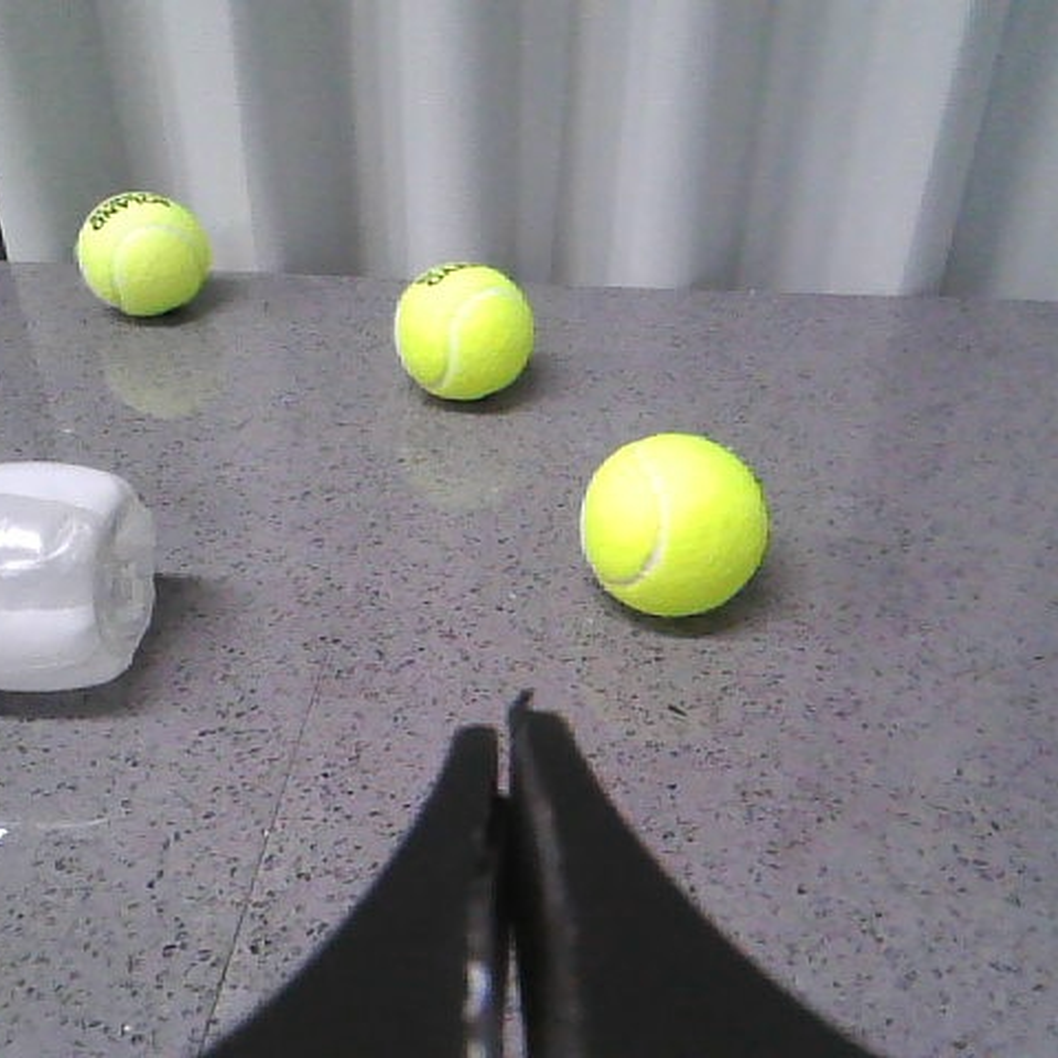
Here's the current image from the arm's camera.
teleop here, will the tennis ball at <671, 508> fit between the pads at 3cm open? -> No.
